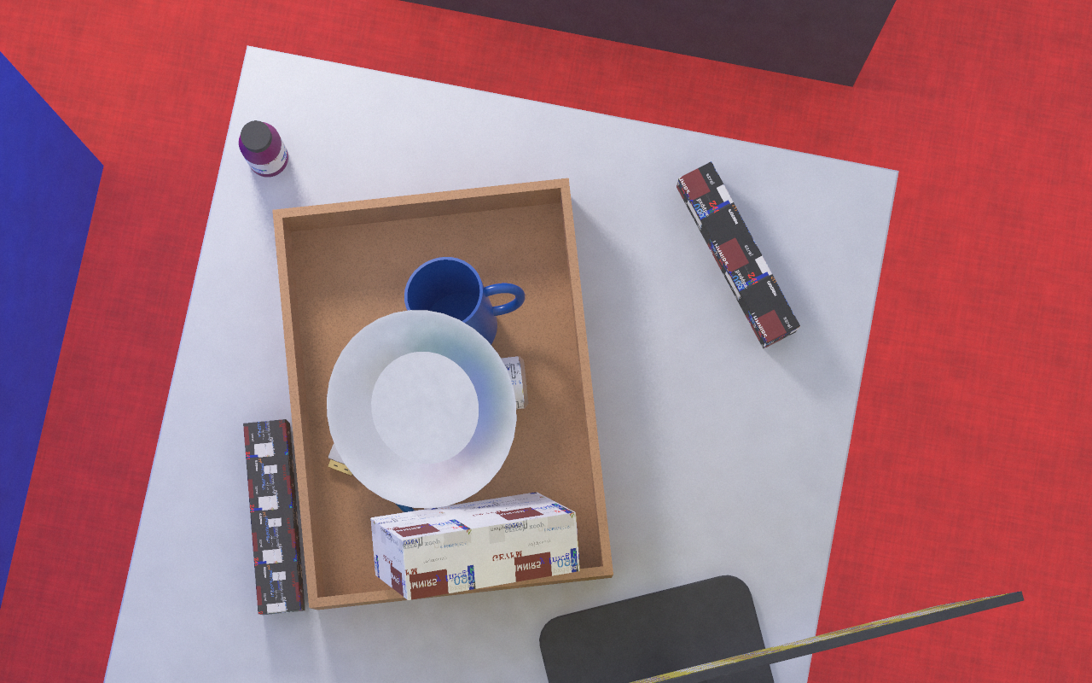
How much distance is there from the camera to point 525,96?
3223 mm

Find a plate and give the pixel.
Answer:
[421,409]

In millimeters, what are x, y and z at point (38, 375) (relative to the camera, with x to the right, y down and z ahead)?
(-710, 47, 3078)

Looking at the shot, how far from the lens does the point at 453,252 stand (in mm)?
2279

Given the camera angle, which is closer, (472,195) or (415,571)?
(415,571)

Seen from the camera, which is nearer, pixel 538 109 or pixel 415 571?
pixel 415 571

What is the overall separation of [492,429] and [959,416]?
1.183 metres

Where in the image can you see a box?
(274, 516)

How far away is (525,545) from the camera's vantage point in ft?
6.930

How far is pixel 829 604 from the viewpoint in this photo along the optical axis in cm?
311.1

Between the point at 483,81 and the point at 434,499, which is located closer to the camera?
the point at 434,499

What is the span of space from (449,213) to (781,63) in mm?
1038

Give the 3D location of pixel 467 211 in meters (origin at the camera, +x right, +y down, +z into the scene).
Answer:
(-0.081, -0.135, 2.278)

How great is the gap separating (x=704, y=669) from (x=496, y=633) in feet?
1.503

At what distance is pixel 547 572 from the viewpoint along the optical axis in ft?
6.969

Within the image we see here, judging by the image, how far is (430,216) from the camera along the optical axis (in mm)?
2283

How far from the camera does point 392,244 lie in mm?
2281

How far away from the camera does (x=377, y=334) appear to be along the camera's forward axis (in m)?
2.176

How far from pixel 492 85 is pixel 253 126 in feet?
3.465
